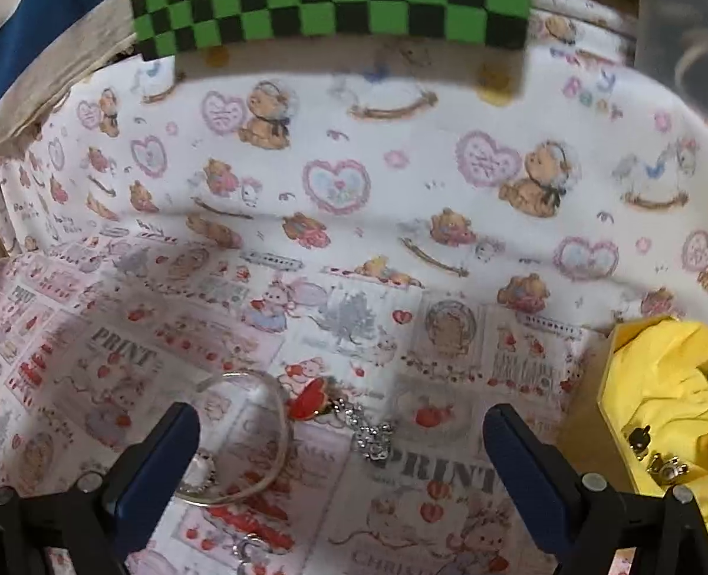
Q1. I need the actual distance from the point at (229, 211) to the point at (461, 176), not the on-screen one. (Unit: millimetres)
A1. 140 millimetres

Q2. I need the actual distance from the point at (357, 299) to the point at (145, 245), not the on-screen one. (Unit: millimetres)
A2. 178 millimetres

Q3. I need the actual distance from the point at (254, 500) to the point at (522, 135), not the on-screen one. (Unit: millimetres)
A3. 186 millimetres

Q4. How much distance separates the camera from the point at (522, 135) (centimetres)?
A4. 13 centimetres

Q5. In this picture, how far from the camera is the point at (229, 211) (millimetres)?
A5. 214 millimetres

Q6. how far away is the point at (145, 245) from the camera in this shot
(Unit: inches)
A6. 10 inches

